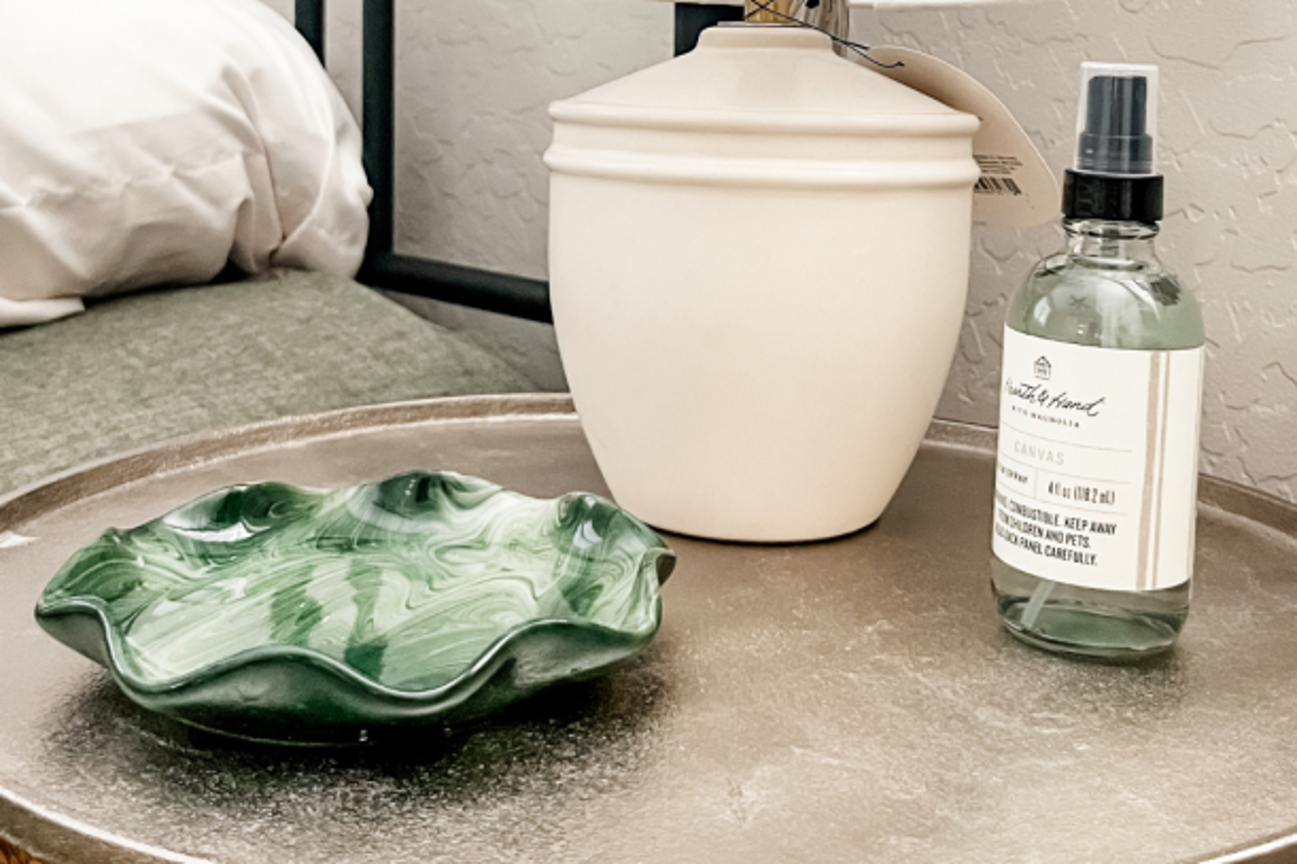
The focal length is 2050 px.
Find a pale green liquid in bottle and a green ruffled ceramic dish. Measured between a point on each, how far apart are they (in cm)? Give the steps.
Pale green liquid in bottle: pixel (1100, 317), depth ≈ 48.8 cm
Green ruffled ceramic dish: pixel (357, 606), depth ≈ 47.5 cm
Gap in the image plane ≈ 18.7 cm
Depth gap = 48.8 - 47.5 = 1.3 cm
Distance = sqrt(gap in the image plane^2 + depth gap^2) = sqrt(18.7^2 + 1.3^2) = 18.7 cm
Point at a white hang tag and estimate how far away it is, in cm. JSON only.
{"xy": [992, 147], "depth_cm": 60.7}
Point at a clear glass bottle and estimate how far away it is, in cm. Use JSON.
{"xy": [1100, 406], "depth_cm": 47.9}
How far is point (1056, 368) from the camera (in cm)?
48.5
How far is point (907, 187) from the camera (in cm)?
54.6
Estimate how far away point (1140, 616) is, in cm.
49.8
